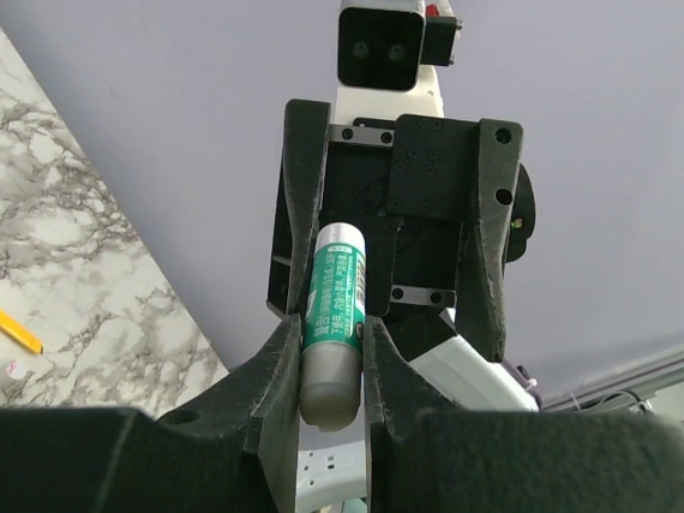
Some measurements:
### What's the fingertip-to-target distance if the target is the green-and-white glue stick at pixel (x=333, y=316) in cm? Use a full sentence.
The separation between the fingertips and the green-and-white glue stick at pixel (x=333, y=316) measures 0.8 cm.

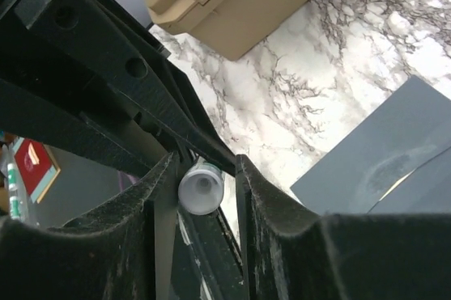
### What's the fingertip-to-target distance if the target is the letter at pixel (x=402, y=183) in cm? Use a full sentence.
The separation between the fingertips and the letter at pixel (x=402, y=183) measures 32.6 cm.

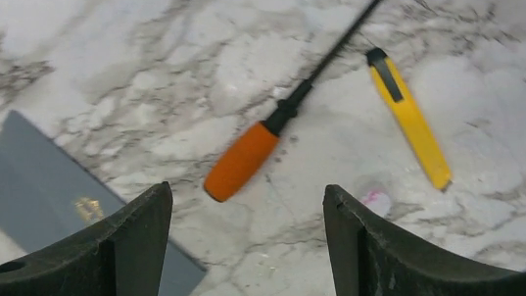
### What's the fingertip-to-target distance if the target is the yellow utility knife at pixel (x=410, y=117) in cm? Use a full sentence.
The separation between the fingertips and the yellow utility knife at pixel (x=410, y=117) measures 15.3 cm.

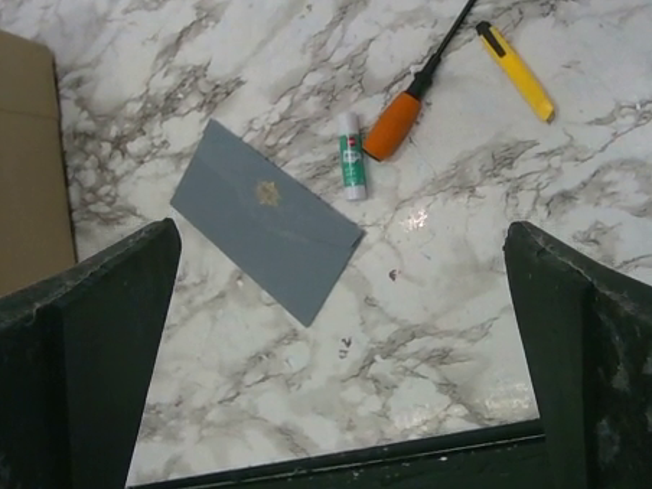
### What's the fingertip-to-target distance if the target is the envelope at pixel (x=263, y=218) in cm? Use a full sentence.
The separation between the fingertips and the envelope at pixel (x=263, y=218) measures 43.9 cm.

